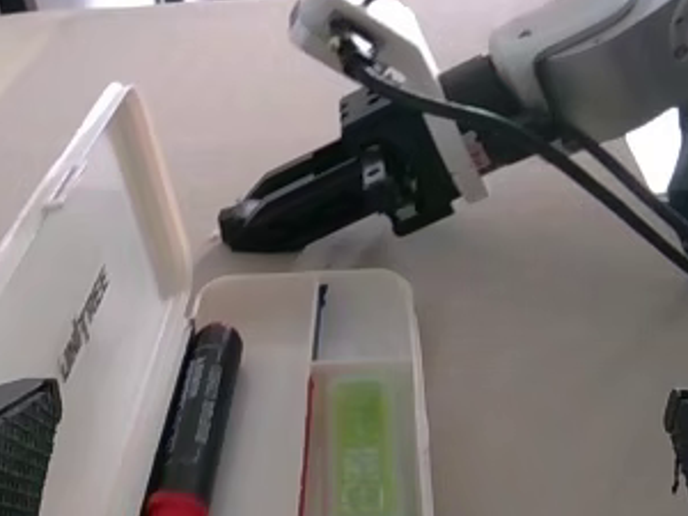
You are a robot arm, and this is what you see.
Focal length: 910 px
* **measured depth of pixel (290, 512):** 29.2 centimetres
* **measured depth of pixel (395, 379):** 34.4 centimetres
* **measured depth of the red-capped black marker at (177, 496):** 27.7 centimetres
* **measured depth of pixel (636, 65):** 37.2 centimetres
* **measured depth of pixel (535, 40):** 38.9 centimetres
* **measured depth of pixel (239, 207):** 42.8 centimetres
